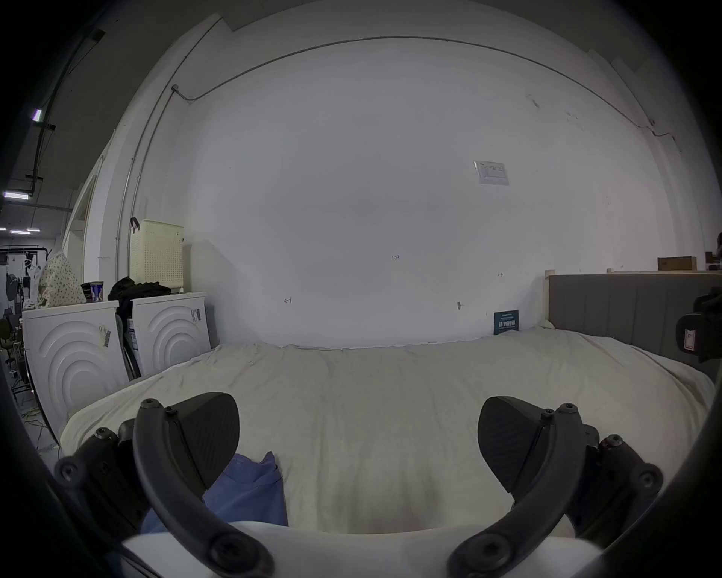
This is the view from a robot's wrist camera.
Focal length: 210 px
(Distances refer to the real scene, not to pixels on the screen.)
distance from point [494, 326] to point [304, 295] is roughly twenty-eight inches
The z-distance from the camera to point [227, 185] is twenty-eight inches.
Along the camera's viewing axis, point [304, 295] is twenty-nine inches out.
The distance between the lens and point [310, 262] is twenty-eight inches.
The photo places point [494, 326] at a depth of twenty-eight inches.
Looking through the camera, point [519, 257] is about twenty-six inches away.
